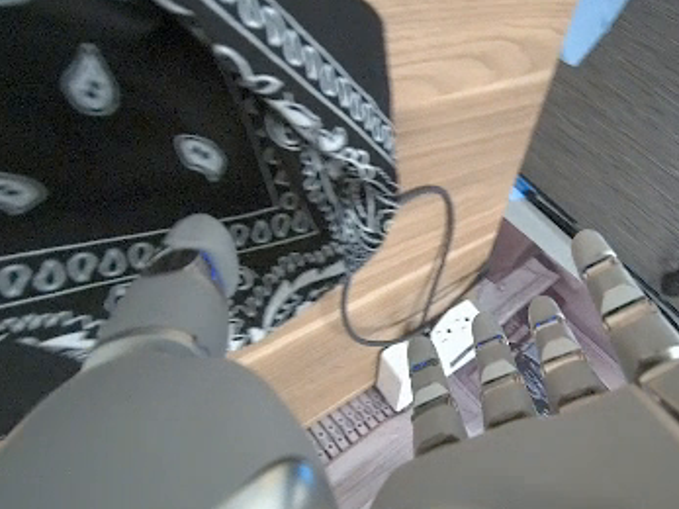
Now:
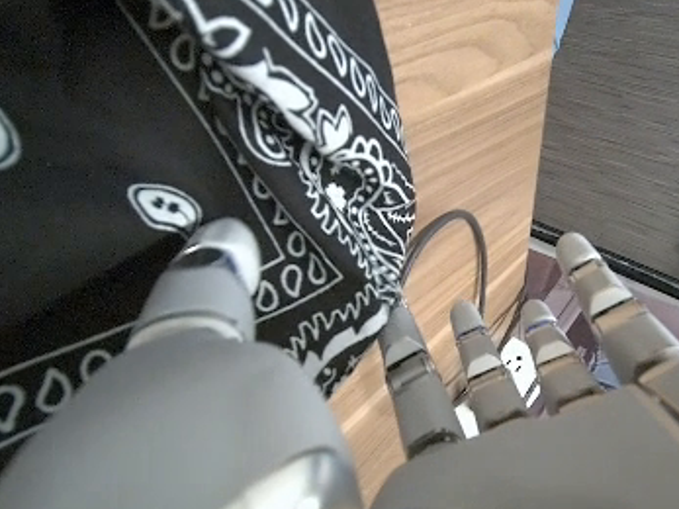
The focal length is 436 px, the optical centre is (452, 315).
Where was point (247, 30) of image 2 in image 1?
[279, 82]
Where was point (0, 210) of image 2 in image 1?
[98, 140]
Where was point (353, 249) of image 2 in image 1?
[329, 216]
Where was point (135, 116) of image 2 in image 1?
[191, 88]
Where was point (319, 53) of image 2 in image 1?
[330, 92]
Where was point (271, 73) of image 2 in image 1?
[290, 106]
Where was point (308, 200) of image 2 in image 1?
[302, 176]
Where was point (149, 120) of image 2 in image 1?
[199, 92]
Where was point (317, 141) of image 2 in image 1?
[316, 144]
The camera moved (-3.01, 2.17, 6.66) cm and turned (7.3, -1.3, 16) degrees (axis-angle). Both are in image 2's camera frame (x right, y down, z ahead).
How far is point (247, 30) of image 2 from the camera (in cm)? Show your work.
Same point in image 1: (279, 82)
Lens distortion: small, but non-square pixels can throw off triangulation
Depth ≈ 9.8 cm
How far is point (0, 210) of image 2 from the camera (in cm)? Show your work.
Same point in image 1: (98, 140)
Lens distortion: small, but non-square pixels can throw off triangulation
Depth ≈ 10.2 cm
